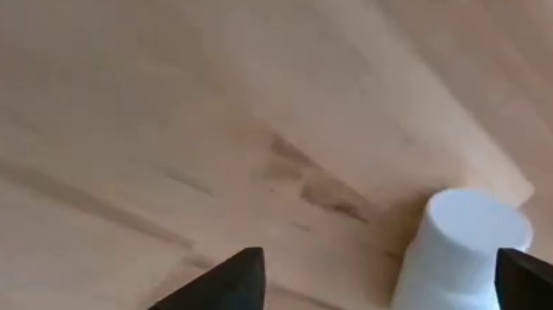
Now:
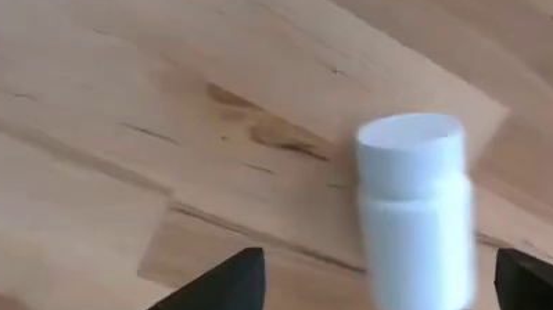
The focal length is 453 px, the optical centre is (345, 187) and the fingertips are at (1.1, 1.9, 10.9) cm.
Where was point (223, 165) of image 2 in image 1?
[262, 220]
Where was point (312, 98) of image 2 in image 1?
[374, 164]
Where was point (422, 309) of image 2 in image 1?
out of view
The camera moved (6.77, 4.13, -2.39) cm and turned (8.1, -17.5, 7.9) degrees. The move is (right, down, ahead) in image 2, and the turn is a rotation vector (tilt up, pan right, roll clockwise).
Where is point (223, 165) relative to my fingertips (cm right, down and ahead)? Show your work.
In image 1: (262, 220)
Lens distortion: small
Corrected for the turn = (262, 220) rotated by (-8.1, 17.5, -7.9) degrees = (411, 287)
Disparity in x = 411 - 223 = 188 px
Pixels from centre = 411 - 345 = 66 px
Depth = (focal length * move right - pixels from centre * move ahead) / disparity = (453 * 6.77 - 66 * (-2.39)) / 188 = (3066.81 - (-157.74)) / 188 = 3224.55 / 188 = 17.2 cm
Right of the camera = (x - centre x) * depth / focal length = (223 - 345) * 17.2 / 453 = -4.6 cm
Down from the camera = (y - centre y) * depth / focal length = (165 - 187) * 17.2 / 453 = -0.8 cm
From the fingertips = (right, down, depth) - fingertips = (-4.6, -0.8, 17.2) - (1.1, 1.9, 10.9) = (-5.7, -2.7, 6.3) cm
Between the fingers? no
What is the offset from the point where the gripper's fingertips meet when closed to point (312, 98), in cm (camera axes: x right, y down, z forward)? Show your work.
In image 1: (374, 164)
Lens distortion: small
Corrected for the turn = (374, 164) rotated by (-8.1, 17.5, -7.9) degrees = (521, 215)
Disparity in x = 521 - 312 = 209 px
Pixels from centre = 521 - 345 = 176 px
Depth = (focal length * move right - pixels from centre * move ahead) / disparity = (453 * 6.77 - 176 * (-2.39)) / 209 = (3066.81 - (-420.64)) / 209 = 3487.45 / 209 = 16.7 cm
Right of the camera = (x - centre x) * depth / focal length = (312 - 345) * 16.7 / 453 = -1.2 cm
Down from the camera = (y - centre y) * depth / focal length = (98 - 187) * 16.7 / 453 = -3.3 cm
From the fingertips = (right, down, depth) - fingertips = (-1.2, -3.3, 16.7) - (1.1, 1.9, 10.9) = (-2.3, -5.2, 5.8) cm
Between the fingers? no
